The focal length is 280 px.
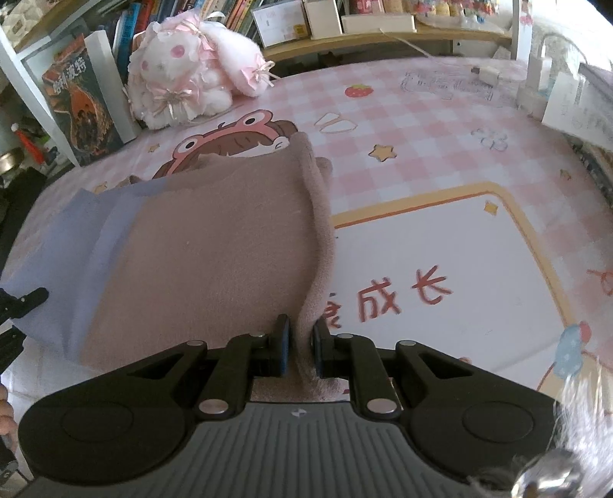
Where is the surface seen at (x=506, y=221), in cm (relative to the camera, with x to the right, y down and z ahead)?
(16.4, -2.6, 17.9)

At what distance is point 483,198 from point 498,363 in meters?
0.131

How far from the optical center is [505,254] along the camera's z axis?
0.166 meters

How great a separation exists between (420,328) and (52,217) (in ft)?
1.893

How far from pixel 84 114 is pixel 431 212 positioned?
550 millimetres

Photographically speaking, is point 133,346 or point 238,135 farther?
point 238,135

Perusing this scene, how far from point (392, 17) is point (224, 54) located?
0.930ft

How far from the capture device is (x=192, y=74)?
0.315 m

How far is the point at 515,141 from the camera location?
21.9 centimetres

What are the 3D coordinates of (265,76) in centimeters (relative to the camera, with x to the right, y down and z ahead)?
(-4.4, -25.7, 35.2)

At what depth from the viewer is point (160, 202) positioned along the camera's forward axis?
242 millimetres

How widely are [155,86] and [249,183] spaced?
277mm

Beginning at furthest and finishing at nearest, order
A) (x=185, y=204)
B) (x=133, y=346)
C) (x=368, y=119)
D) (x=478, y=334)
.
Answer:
(x=368, y=119) → (x=185, y=204) → (x=133, y=346) → (x=478, y=334)

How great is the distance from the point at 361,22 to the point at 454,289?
442 millimetres

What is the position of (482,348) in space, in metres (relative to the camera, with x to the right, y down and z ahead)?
(0.113, 0.056, 0.141)

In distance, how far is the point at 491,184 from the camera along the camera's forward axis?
200mm

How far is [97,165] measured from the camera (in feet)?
1.378

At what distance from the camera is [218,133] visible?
0.339 meters

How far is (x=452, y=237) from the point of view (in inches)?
7.28

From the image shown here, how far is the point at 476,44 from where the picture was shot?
0.507m

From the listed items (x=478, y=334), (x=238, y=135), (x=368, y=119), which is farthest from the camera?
(x=238, y=135)

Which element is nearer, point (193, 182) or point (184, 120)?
point (193, 182)

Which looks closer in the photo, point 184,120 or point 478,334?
point 478,334
